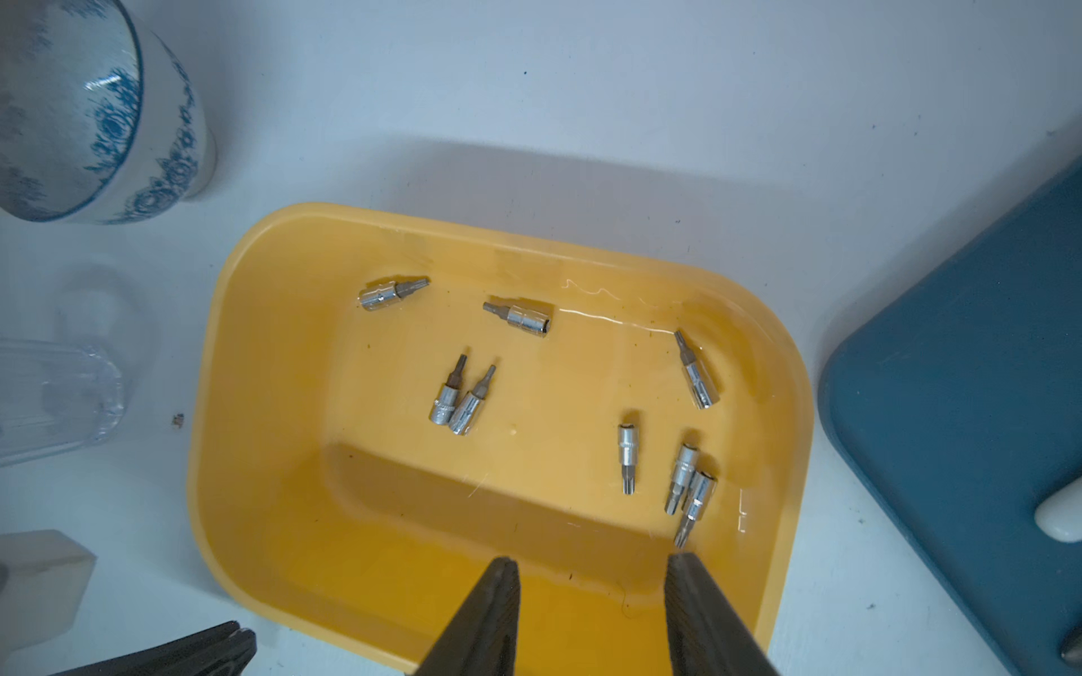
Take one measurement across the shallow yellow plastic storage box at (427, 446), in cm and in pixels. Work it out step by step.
Actual size: about 25.1 cm
Edge pixels: (197, 408), (798, 509)
Size in pixels = sqrt((798 - 197)^2 + (509 - 408)^2) = 609 px
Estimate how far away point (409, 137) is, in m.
0.220
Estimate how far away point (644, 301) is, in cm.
17.5
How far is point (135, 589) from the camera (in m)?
0.239
